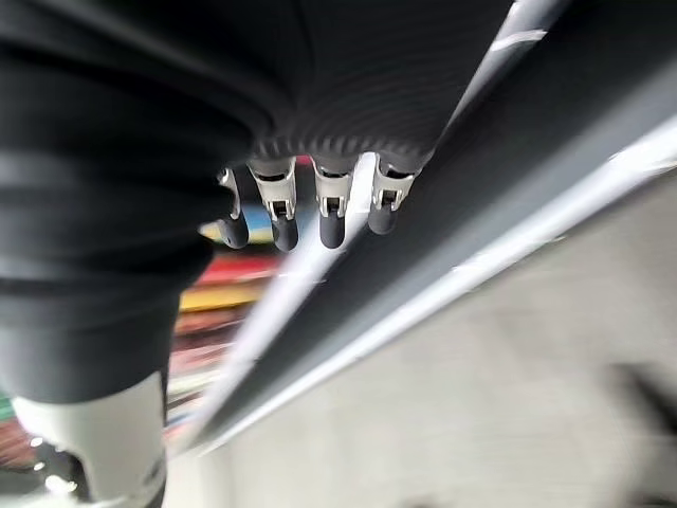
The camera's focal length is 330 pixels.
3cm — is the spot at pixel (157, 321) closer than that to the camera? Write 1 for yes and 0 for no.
0
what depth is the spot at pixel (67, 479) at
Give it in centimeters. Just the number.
7.0
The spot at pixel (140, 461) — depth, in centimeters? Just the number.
7.6
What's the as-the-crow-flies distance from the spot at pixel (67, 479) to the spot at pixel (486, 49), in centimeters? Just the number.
12.9
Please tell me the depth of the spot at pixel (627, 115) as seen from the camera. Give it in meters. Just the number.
0.186
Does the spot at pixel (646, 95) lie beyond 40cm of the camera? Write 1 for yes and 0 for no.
0
